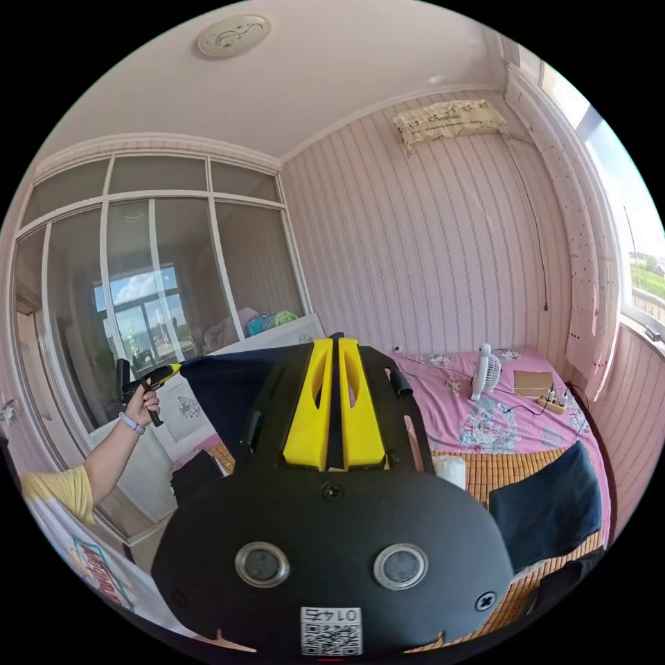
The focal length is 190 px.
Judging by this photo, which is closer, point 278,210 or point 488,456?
point 488,456

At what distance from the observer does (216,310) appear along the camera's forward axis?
132.9cm

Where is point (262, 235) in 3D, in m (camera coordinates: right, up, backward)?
(-0.718, 1.032, -1.674)

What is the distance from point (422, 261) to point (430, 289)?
0.243 metres

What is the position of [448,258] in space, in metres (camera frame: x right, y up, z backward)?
(0.902, 0.646, -1.312)

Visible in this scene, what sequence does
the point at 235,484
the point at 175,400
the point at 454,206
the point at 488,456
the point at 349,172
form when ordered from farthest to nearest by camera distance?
the point at 349,172, the point at 454,206, the point at 175,400, the point at 488,456, the point at 235,484

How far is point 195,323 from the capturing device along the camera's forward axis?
1.202m

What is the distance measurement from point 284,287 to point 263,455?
2055 mm

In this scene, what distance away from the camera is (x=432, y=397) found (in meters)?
1.037

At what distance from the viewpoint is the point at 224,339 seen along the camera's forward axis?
4.510 ft

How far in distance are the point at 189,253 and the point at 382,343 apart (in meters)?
1.841

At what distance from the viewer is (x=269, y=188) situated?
1.631 metres

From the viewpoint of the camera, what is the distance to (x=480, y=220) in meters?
1.067

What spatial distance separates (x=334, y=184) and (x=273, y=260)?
3.143ft

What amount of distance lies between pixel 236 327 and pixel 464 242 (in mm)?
1921

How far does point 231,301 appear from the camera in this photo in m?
1.389

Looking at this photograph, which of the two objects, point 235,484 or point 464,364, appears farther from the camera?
point 464,364

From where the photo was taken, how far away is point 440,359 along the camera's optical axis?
1.437 metres

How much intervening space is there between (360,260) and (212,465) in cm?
184.0

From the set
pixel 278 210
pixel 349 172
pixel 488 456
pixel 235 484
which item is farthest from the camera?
pixel 278 210

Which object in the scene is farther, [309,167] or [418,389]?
[309,167]

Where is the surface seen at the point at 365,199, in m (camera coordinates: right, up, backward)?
(0.266, 1.228, -1.434)

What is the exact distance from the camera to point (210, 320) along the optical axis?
129.1cm
